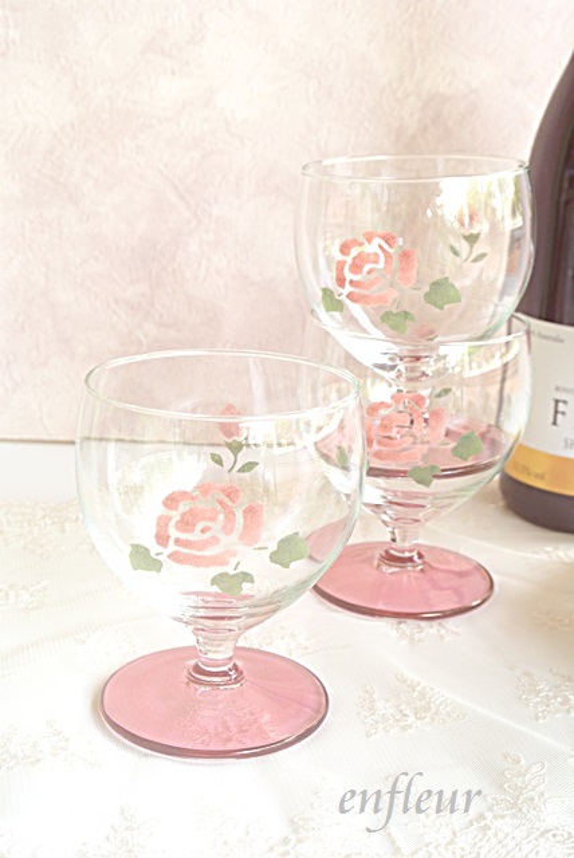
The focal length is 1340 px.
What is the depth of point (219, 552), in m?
0.373
